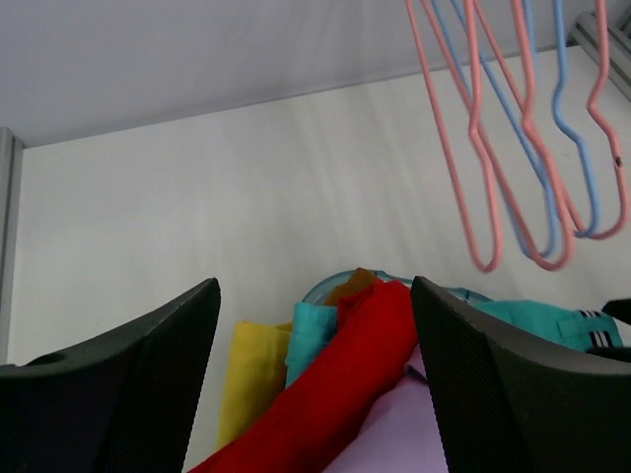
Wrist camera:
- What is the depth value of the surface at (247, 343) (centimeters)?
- I'd estimate 32.5 centimeters.
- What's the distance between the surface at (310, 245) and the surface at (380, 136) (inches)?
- That's roughly 8.9 inches.
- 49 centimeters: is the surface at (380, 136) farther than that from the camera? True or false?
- True
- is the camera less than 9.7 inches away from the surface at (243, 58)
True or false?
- False
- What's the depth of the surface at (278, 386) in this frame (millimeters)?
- I'd estimate 321 millimeters.
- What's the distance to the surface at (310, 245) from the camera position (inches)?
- Roughly 21.2 inches from the viewpoint.
